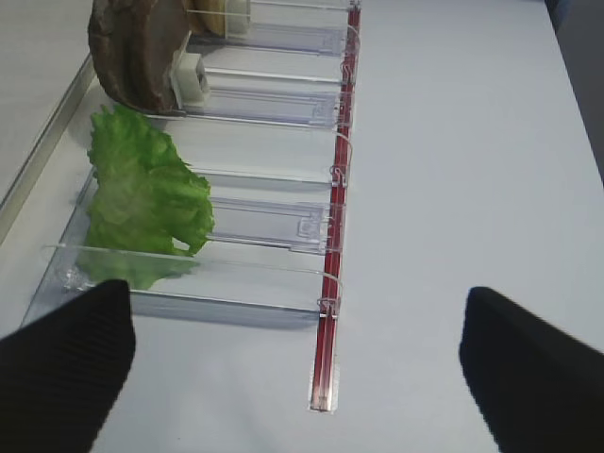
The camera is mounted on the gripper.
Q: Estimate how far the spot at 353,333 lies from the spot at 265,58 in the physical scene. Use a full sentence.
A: The spot at 353,333 lies at a distance from the spot at 265,58 of about 27.2 cm.
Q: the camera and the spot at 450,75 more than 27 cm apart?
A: yes
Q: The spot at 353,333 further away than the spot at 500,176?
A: no
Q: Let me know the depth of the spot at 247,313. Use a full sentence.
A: From where the picture was taken, the spot at 247,313 is about 29.3 cm away.
